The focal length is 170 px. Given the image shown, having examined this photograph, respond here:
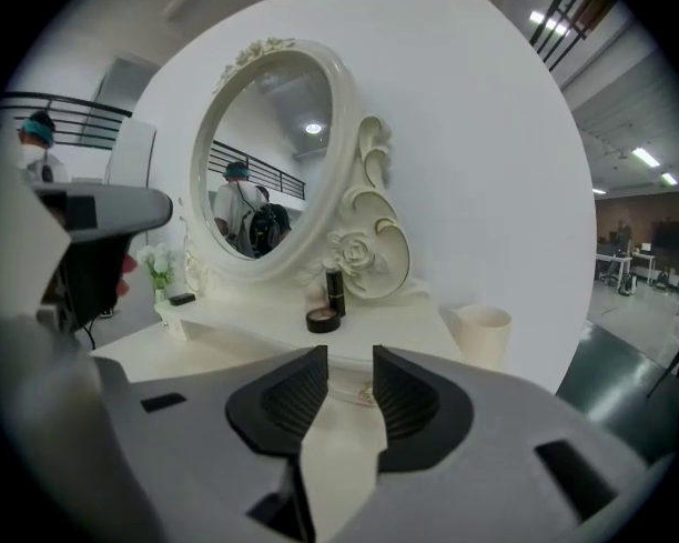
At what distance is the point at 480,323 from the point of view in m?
0.191

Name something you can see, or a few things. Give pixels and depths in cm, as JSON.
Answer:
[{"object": "dark bottle", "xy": [335, 292], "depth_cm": 24.9}, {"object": "cream cup", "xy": [483, 330], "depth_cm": 16.0}, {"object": "round compact", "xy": [322, 319], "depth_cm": 21.8}]

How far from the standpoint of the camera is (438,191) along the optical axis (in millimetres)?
254

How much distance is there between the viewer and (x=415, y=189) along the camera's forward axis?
0.265 m

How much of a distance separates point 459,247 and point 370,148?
23.4 cm

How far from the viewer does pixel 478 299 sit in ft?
0.870

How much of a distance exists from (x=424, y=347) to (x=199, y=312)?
44.3 cm

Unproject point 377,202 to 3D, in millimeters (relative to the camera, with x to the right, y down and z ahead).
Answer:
(59, -106, 241)

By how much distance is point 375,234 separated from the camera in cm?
25.6

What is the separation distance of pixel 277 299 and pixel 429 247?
32.1 centimetres

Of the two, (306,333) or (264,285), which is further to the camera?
(264,285)

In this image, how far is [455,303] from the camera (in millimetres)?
282

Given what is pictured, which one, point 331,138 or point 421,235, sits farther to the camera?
point 421,235

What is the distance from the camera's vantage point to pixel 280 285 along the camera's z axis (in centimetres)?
33.3

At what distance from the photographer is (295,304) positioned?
1.069ft

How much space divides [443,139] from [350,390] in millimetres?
432

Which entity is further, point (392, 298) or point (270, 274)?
point (270, 274)

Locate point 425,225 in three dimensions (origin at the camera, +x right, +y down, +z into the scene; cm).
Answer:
(15.7, -8.2, 27.6)
